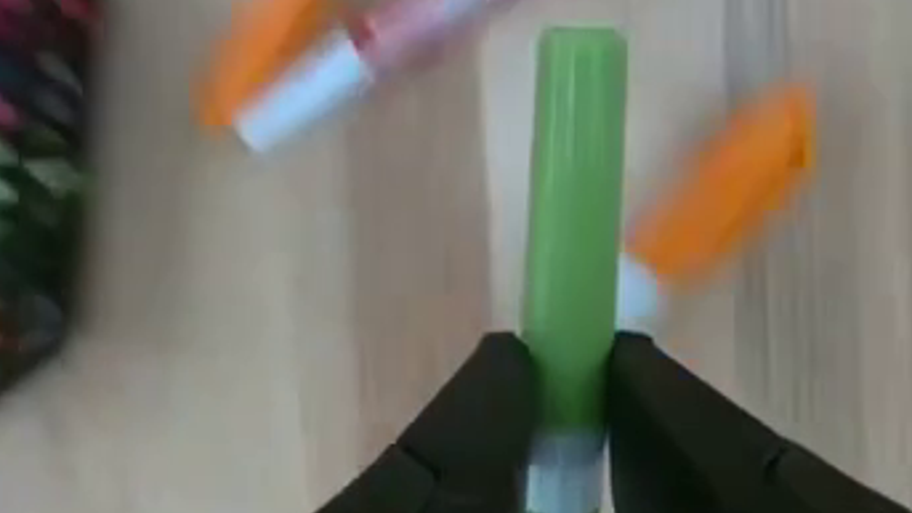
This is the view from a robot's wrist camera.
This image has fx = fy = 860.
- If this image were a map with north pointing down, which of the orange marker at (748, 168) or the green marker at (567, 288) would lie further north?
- The green marker.
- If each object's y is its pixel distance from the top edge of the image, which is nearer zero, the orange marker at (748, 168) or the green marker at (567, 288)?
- The orange marker.
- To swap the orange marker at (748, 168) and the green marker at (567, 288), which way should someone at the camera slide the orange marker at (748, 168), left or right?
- Left.
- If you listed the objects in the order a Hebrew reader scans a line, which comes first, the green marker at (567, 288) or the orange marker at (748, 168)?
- The orange marker.
